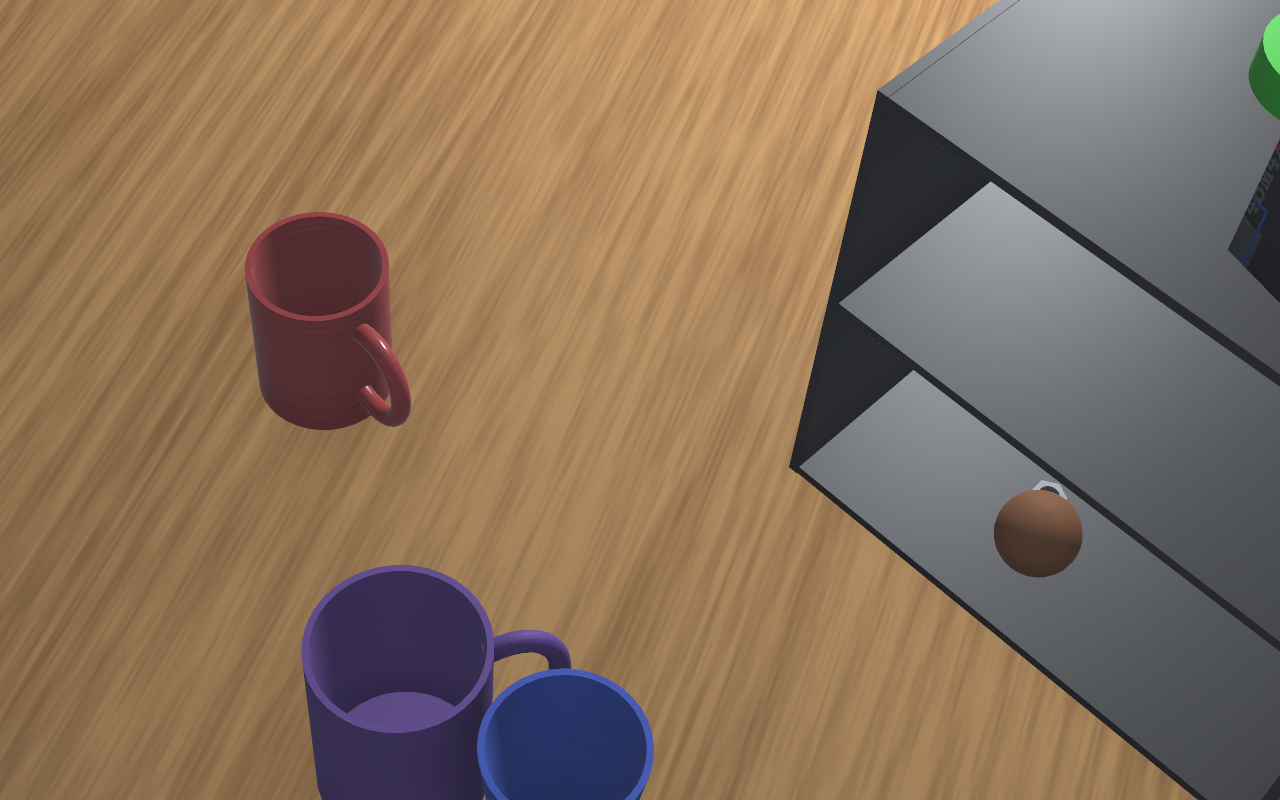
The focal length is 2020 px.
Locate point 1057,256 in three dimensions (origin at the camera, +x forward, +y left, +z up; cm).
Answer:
(95.0, -19.6, 6.8)

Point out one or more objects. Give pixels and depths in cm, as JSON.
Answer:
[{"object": "ball", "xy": [1038, 533], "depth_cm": 96.8}]

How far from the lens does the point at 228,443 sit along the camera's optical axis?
1.018 m

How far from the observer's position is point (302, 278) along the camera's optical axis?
1.029 meters

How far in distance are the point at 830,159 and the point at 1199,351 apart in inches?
12.11

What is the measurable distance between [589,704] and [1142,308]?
31.8 cm

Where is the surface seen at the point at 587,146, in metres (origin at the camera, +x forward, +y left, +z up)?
(1.158, 0.030, 0.145)

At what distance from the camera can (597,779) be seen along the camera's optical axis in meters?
0.880

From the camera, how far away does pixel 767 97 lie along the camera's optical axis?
1.193 metres

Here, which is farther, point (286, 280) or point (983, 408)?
point (286, 280)

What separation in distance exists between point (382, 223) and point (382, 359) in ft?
0.556

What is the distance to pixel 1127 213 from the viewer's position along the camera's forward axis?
2.587 feet

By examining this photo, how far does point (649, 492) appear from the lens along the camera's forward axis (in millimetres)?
1019

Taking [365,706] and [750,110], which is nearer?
[365,706]

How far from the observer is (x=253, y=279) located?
38.75 inches

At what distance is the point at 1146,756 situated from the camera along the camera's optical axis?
3.115ft

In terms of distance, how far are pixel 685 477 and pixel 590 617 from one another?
96 mm

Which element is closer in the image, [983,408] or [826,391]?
[983,408]
